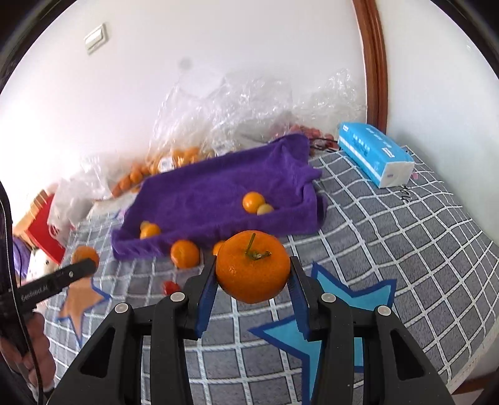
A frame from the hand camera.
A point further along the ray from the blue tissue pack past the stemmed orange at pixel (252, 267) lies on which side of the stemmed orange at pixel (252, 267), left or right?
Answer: left
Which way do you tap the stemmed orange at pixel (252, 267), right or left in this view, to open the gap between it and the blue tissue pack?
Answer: left
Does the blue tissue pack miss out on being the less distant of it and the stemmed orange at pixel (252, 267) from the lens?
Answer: yes
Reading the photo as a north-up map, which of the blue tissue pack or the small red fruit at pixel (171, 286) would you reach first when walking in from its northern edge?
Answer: the blue tissue pack
